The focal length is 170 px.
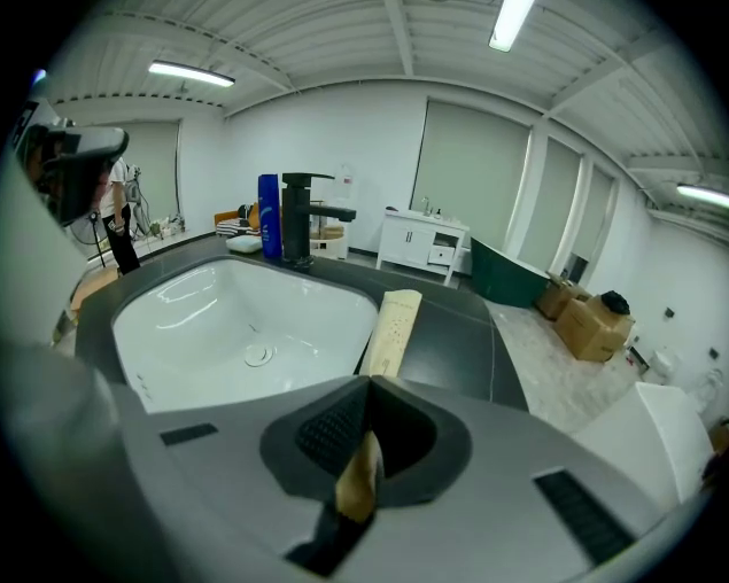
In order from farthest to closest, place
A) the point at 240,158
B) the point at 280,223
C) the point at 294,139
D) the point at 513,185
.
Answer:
the point at 240,158 → the point at 294,139 → the point at 513,185 → the point at 280,223

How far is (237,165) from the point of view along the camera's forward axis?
2820 millimetres

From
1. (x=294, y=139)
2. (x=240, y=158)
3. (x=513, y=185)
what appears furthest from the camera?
(x=240, y=158)

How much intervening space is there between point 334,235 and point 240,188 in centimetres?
307.5

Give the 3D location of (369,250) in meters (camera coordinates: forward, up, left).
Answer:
(2.908, 0.696, -0.077)

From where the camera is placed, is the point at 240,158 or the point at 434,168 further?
the point at 240,158

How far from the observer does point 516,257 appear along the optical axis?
6.989 feet

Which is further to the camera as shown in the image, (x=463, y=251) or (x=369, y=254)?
(x=369, y=254)

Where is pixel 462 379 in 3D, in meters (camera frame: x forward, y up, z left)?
(0.183, -0.108, -0.119)

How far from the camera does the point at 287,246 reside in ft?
1.122

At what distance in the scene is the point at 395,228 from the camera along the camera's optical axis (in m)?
2.070

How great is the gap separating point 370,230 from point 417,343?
107.91 inches

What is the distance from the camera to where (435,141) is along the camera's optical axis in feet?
6.236

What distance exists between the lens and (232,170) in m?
2.892

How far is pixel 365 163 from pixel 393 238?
4.361 ft

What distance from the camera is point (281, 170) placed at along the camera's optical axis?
266.5 cm

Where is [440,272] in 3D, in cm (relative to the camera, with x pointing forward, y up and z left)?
(214.8, 24.8, -98.9)

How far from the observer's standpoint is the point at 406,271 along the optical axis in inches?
95.80

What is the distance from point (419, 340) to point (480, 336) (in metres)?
0.114

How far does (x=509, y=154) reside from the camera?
1629 mm

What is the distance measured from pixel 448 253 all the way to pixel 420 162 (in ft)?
4.672

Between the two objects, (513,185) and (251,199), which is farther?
(251,199)

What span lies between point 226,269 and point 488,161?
10.224ft
